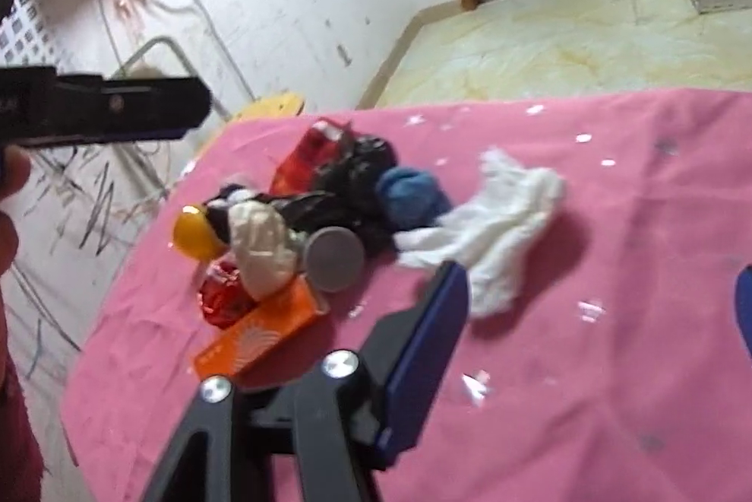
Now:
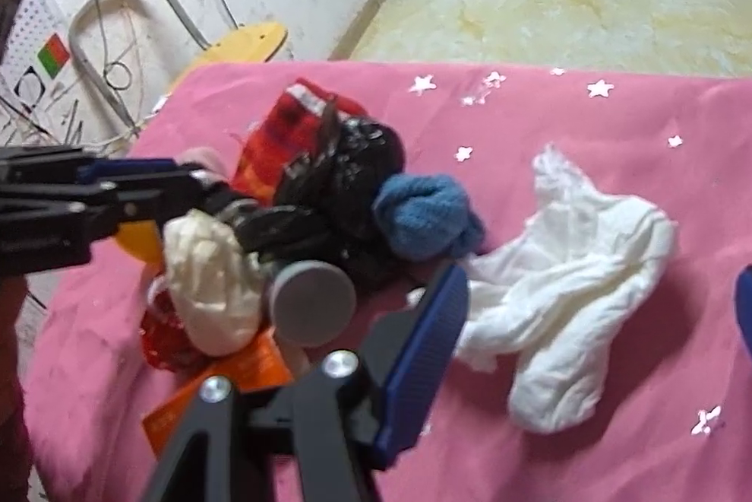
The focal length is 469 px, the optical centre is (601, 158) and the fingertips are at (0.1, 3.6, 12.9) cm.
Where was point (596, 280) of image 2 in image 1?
[511, 216]
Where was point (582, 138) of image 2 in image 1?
[521, 143]
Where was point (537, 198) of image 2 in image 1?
[482, 177]
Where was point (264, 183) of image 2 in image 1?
[294, 188]
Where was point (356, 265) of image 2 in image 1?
[365, 230]
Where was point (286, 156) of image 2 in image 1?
[314, 167]
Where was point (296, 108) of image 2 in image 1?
[320, 137]
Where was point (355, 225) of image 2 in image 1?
[363, 202]
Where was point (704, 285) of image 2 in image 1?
[592, 224]
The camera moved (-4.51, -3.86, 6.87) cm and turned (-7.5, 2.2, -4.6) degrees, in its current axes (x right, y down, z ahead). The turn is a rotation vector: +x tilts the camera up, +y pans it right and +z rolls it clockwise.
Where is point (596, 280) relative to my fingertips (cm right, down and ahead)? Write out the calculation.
In image 1: (511, 216)
Lens distortion: small
With the camera's turn undone = (511, 216) rotated by (7.5, -2.2, 4.6) degrees = (491, 146)
Shift in y = 146 - 280 = -134 px
Pixels from centre = 146 - 158 = -12 px
Depth = (focal length * move down - pixels from centre * move ahead) / shift = (469 * (-3.86) - (-12) * 6.87) / (-134) = (-1810.34 - (-82.44)) / (-134) = -1727.9 / (-134) = 12.9 cm
Right of the camera = (x - centre x) * depth / focal length = (596 - 601) * 12.9 / 469 = -0.1 cm
Down from the camera = (y - centre y) * depth / focal length = (280 - 158) * 12.9 / 469 = 3.4 cm
Offset = (right, down, depth) - fingertips = (-0.1, 3.4, 12.9) - (0.1, 3.6, 12.9) = (-0.2, -0.2, 0.0) cm
Between the fingers? yes
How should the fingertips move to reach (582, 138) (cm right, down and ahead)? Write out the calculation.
In image 1: (521, 143)
Lens distortion: small
With the camera's turn undone = (521, 143) rotated by (7.5, -2.2, 4.6) degrees = (505, 73)
Shift in x = 505 - 582 = -77 px
Pixels from centre = 505 - 601 = -96 px
Depth = (focal length * move right - pixels from centre * move ahead) / shift = (469 * (-4.51) - (-96) * 6.87) / (-77) = (-2115.19 - (-659.52)) / (-77) = -1455.67 / (-77) = 18.9 cm
Right of the camera = (x - centre x) * depth / focal length = (582 - 601) * 18.9 / 469 = -0.8 cm
Down from the camera = (y - centre y) * depth / focal length = (138 - 158) * 18.9 / 469 = -0.8 cm
Offset = (right, down, depth) - fingertips = (-0.8, -0.8, 18.9) - (0.1, 3.6, 12.9) = (-0.9, -4.4, 6.0) cm
Between the fingers? no
